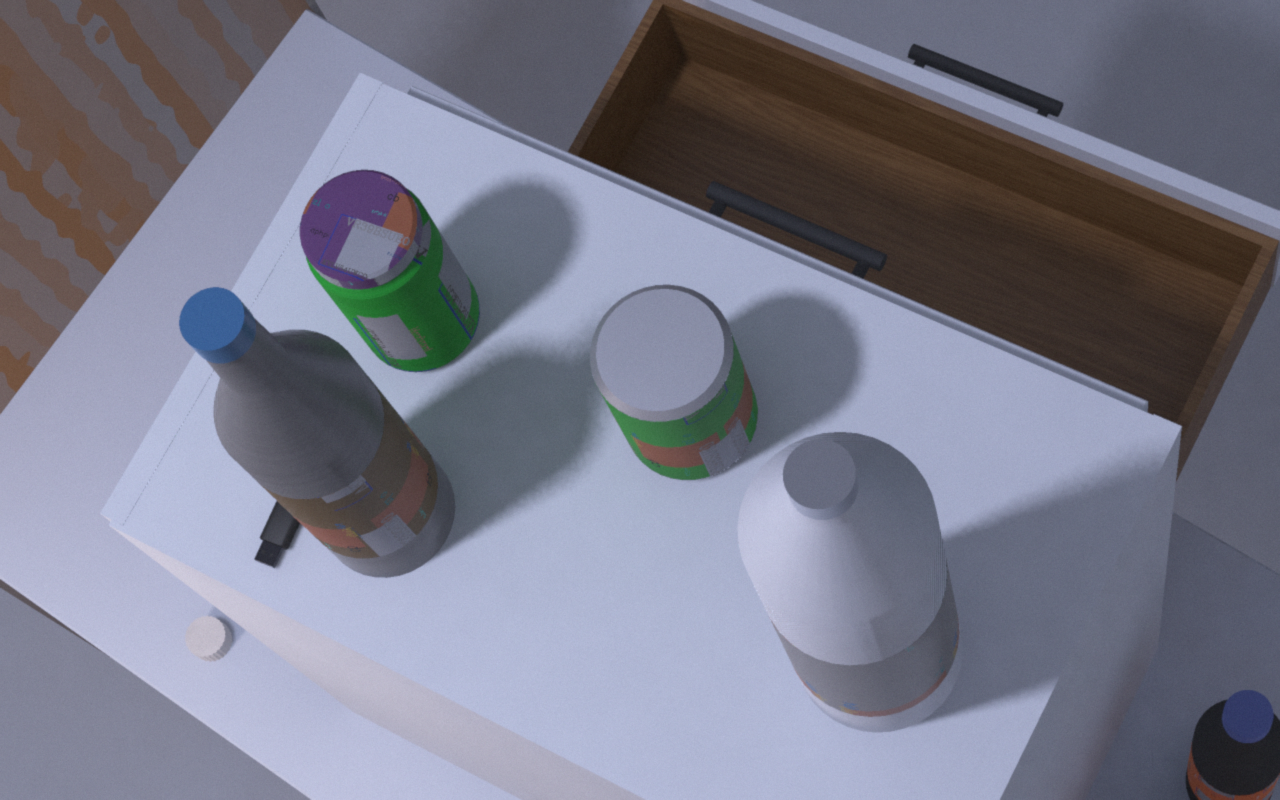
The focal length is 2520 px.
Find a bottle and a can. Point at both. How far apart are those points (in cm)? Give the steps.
Bottle: at (1235, 750), depth ≈ 158.9 cm
Can: at (674, 381), depth ≈ 127.2 cm
Difference across the image ≈ 42.6 cm
Depth difference = 158.9 − 127.2 = 31.7 cm
Distance = √(difference across the image² + depth difference²) = √(42.6² + 31.7²) = 53.1 cm
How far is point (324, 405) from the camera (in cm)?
119.0
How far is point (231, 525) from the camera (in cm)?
140.6
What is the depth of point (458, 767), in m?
1.864
